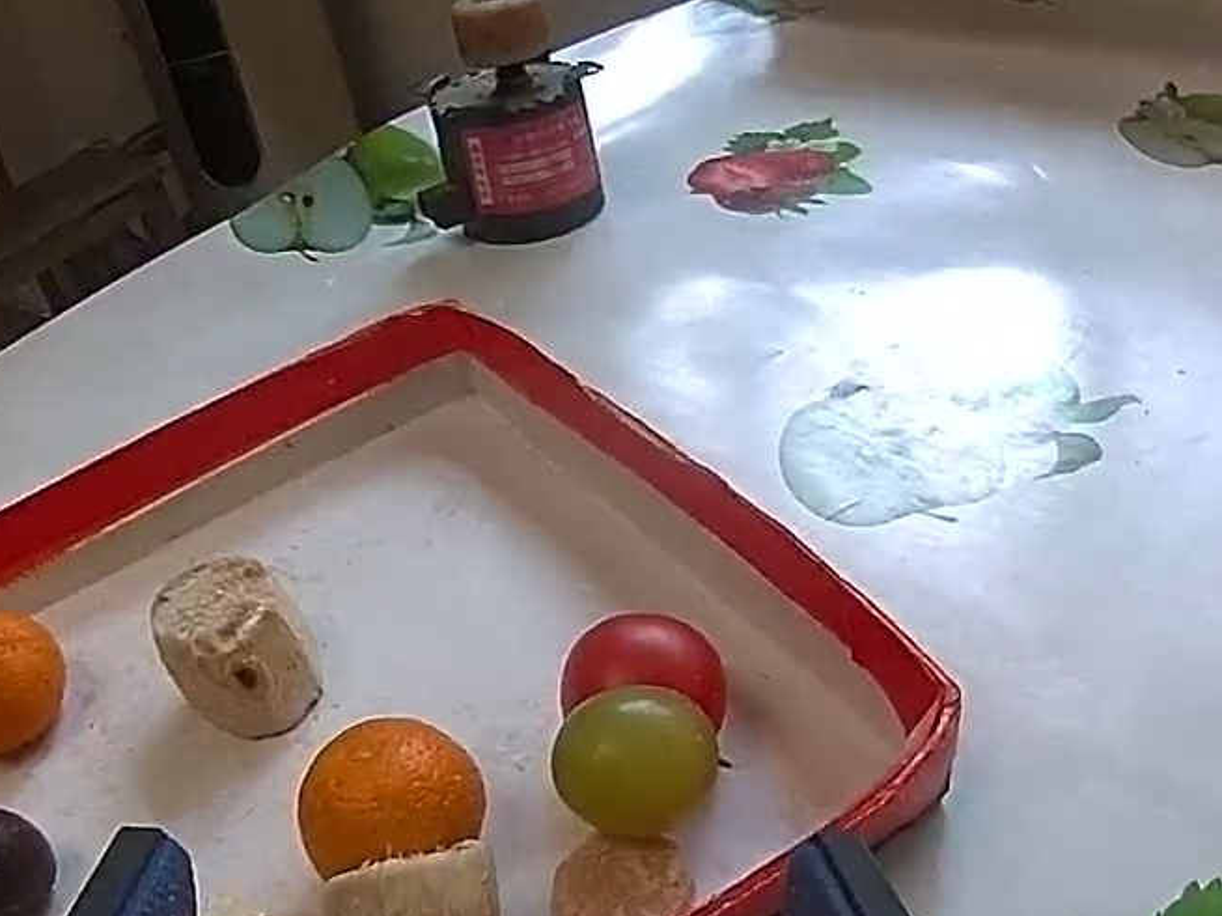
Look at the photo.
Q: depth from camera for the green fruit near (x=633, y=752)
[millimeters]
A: Approx. 183mm
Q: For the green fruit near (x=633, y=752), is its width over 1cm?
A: Yep
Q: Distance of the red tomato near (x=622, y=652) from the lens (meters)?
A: Approx. 0.212m
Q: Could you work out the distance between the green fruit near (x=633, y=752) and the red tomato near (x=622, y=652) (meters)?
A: Approx. 0.032m
